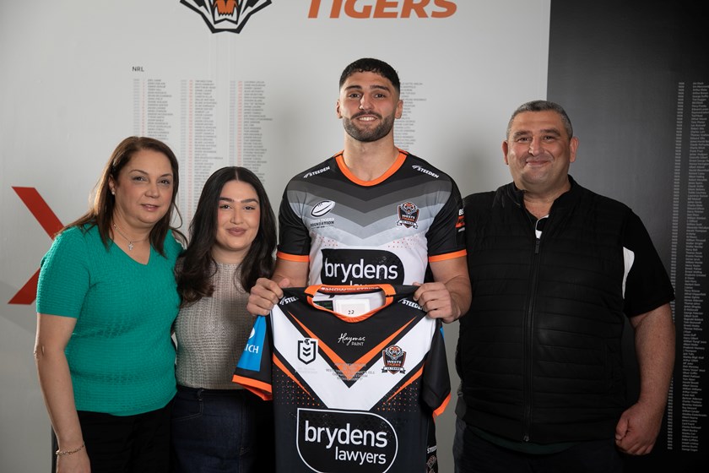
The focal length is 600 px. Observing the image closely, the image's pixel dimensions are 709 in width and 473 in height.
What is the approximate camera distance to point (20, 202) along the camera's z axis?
3611 millimetres

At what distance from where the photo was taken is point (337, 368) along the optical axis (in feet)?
6.18

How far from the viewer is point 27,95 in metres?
3.58

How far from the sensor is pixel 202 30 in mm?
3449

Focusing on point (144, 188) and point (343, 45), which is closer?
point (144, 188)

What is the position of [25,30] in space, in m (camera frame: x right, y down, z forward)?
(-1.96, -1.23, 3.57)

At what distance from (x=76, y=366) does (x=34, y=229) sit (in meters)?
2.00

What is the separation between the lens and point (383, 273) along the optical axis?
2105 mm

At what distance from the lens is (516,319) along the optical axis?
2135 mm

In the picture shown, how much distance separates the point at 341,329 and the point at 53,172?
8.33 ft

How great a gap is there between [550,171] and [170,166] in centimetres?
139

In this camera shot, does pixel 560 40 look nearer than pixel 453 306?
No

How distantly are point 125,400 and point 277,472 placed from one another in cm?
56

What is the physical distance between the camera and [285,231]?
7.49ft

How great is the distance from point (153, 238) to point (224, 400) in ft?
2.08

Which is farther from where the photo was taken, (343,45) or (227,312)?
(343,45)

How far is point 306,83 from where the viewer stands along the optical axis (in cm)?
339

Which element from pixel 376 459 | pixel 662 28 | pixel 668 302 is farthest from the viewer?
pixel 662 28

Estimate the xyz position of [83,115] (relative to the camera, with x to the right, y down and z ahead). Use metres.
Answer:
(-1.61, -0.72, 3.55)

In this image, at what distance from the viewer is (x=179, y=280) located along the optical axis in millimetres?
2137

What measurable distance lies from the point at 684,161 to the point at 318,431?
7.92 feet

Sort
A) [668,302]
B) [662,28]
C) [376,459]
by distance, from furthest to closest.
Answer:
1. [662,28]
2. [668,302]
3. [376,459]

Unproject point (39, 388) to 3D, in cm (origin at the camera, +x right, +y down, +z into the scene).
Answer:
(-188, 91, 356)
